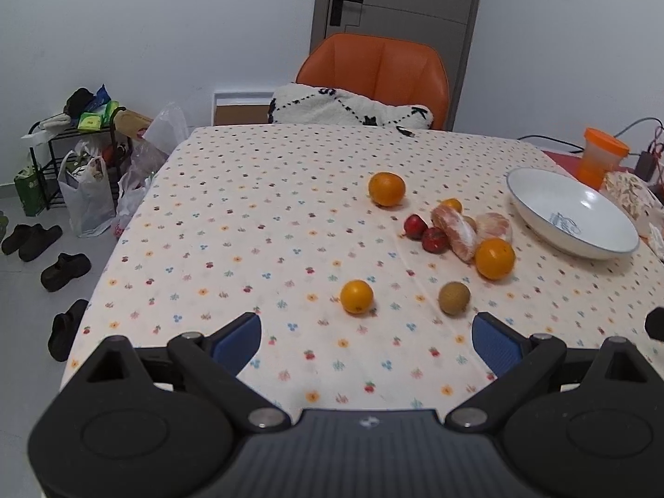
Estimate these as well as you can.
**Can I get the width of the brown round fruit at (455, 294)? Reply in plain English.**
Approximately 2.5 cm.

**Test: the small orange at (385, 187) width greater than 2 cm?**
yes

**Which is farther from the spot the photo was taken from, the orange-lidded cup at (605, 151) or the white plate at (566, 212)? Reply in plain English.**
The orange-lidded cup, it's more distant.

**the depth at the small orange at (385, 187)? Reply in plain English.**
Around 37.7 cm.

